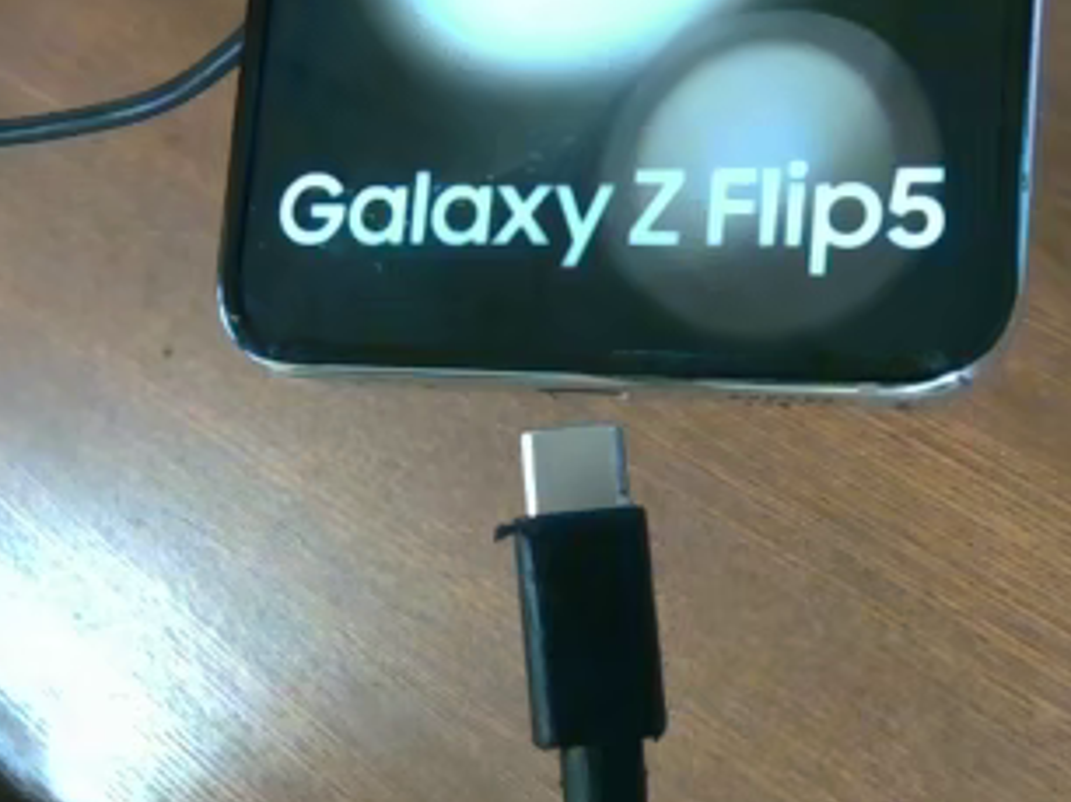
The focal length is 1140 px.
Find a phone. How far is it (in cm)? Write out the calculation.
Pixel: (631, 127)
Endpoints: (236, 127), (1030, 152)
Span in the image = sqrt((1030 - 236)^2 + (152 - 127)^2) = 794 px
Real span ≈ 7.0 cm
Depth = focal length * real span / span in the image = 1140 * 7.0 / 794 = 10.1 cm
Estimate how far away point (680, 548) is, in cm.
33.1
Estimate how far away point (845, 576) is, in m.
0.32
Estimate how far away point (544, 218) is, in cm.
9.7
